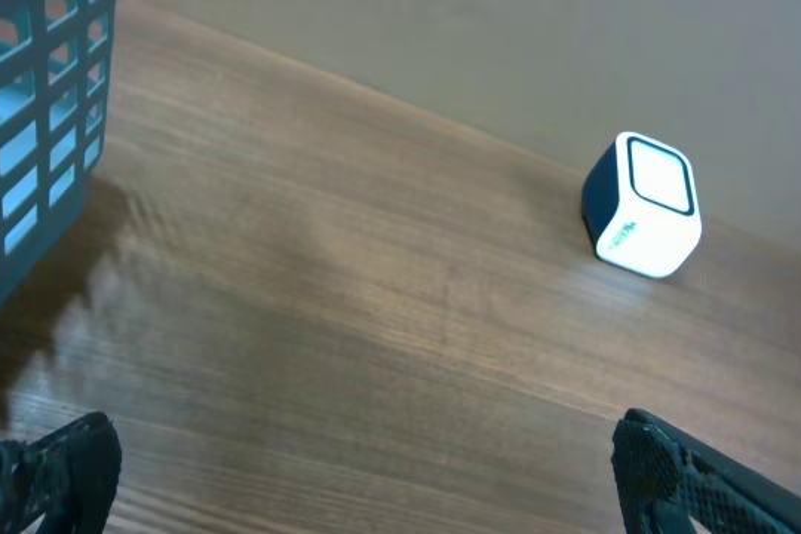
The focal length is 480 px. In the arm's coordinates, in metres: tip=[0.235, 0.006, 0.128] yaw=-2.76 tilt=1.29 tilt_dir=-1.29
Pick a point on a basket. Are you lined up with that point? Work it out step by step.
Basket: pixel (0, 60)
Going straight down, the gripper lands: below the picture
Error right in the picture ~ -0.127 m
Error up in the picture ~ 0.117 m
Picture right, in the arm's axes = (cos(yaw), sin(yaw)) = (cos(-2.76), sin(-2.76)) = (-0.928, -0.372)
Picture up, in the arm's axes = (-sin(yaw), cos(yaw)) = (0.372, -0.928)
Move = error right * picture right + error up * picture up = -0.127 * (-0.928, -0.372) + 0.117 * (0.372, -0.928) = (0.161, -0.061) m
Target = tip + move = (0.235, 0.006) + (0.161, -0.061) = (0.396, -0.055) m
Distance to move = sqrt(0.161**2 + (-0.061)**2) = 0.172 m
Lined up (within 0.02 m)? 0.172 >= 0.02, so no
